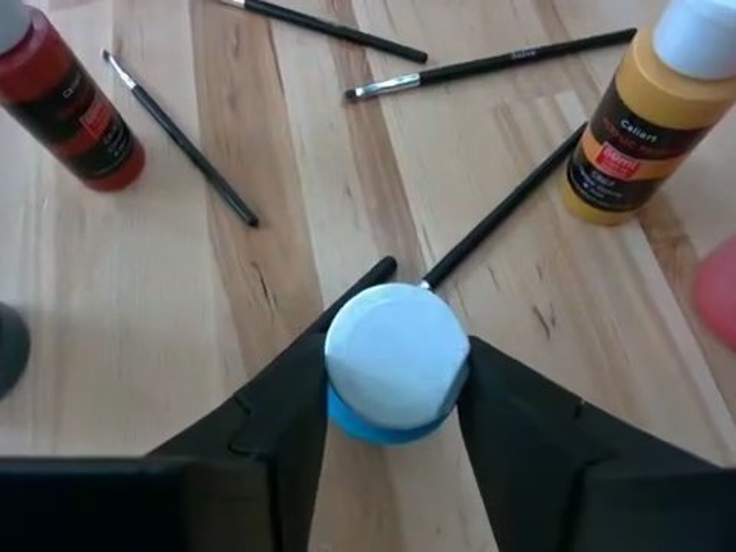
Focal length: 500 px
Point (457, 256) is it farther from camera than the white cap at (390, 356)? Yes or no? Yes
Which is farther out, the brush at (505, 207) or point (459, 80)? Point (459, 80)
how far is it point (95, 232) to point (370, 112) 13.8cm
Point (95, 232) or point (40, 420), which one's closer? Point (40, 420)
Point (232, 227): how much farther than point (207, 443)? 15.5cm
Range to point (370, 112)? 23.4cm
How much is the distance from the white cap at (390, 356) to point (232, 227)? 14.6cm
